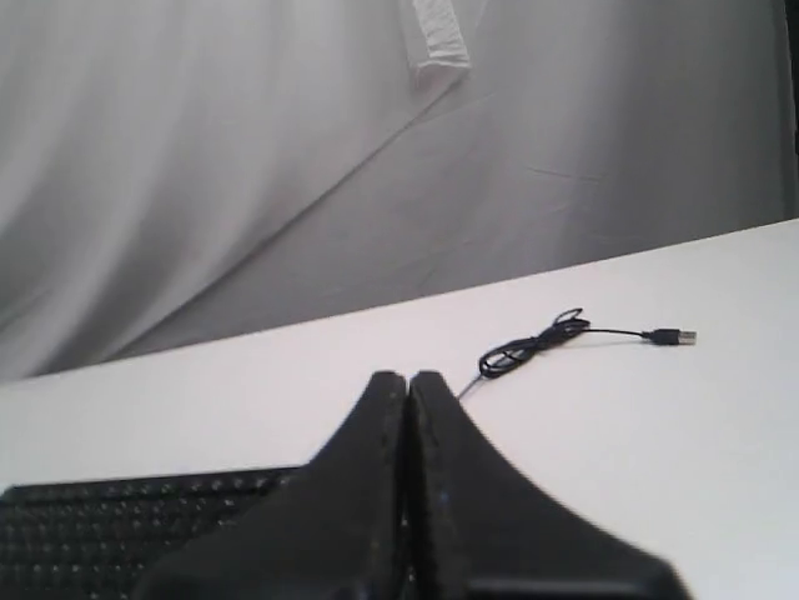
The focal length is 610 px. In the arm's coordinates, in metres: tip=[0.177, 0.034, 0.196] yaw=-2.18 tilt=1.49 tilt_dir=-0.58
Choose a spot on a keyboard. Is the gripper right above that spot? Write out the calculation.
Keyboard: pixel (81, 540)
Going straight down, the gripper lands: below the picture
Offset right in the picture ≈ -0.307 m
Offset up in the picture ≈ 0.237 m
Picture right, in the arm's axes = (cos(yaw), sin(yaw)) = (cos(-2.18), sin(-2.18)) = (-0.572, -0.820)
Picture up, in the arm's axes = (-sin(yaw), cos(yaw)) = (0.820, -0.572)
Move = offset right × picture right + offset up × picture up = -0.307 × (-0.572, -0.820) + 0.237 × (0.820, -0.572) = (0.370, 0.116) m
Target = tip + move = (0.177, 0.034) + (0.370, 0.116) = (0.547, 0.150) m
Distance to move = √(0.370² + 0.116²) = 0.388 m
Lined up (within 0.02 m)? 0.388 ≥ 0.02, so no
